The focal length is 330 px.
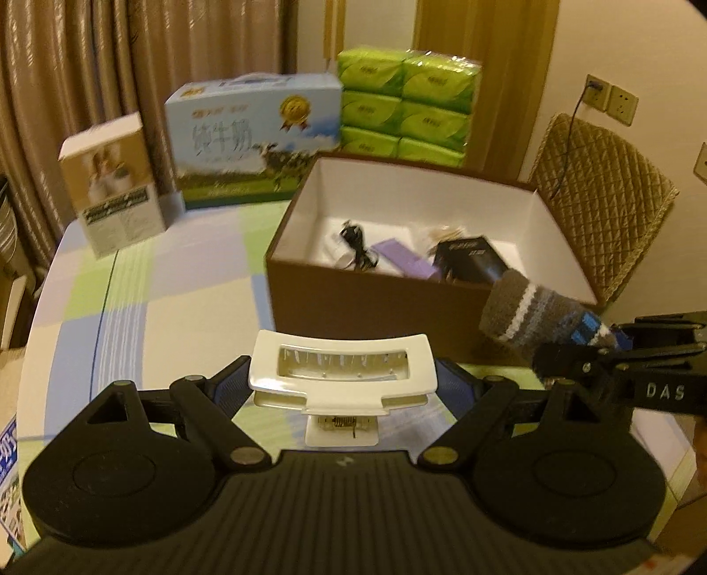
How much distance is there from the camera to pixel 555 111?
29.09 inches

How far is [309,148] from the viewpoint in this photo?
494 millimetres

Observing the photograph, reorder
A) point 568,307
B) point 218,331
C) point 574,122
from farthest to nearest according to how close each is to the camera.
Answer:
point 574,122
point 218,331
point 568,307

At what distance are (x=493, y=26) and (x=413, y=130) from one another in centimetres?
39.2

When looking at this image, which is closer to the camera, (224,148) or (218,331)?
(218,331)

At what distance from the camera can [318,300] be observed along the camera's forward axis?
0.30m

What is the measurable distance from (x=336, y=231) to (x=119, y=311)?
33.5 centimetres

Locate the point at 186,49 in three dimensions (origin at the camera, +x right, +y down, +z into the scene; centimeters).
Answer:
(-60.6, -88.6, 91.6)

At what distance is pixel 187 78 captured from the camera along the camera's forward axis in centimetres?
100.4

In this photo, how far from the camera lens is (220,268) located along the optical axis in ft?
1.41

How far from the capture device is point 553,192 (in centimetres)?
78.4

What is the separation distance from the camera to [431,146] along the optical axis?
1.901ft

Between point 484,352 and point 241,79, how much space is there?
0.53 metres

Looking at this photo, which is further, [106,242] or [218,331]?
[106,242]

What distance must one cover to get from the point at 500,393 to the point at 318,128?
1.569 feet

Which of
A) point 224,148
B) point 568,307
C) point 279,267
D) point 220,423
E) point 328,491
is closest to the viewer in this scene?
point 328,491

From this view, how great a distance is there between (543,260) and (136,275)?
580 millimetres

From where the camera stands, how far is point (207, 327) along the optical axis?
360 millimetres

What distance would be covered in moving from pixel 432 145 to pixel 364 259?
0.30m

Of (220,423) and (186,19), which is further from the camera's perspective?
(186,19)

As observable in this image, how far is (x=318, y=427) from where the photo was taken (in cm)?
14.5

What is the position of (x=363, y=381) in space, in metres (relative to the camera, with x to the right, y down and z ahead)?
(0.008, 0.042, 0.135)

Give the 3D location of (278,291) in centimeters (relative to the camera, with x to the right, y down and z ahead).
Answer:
(-6.1, 0.9, 29.5)
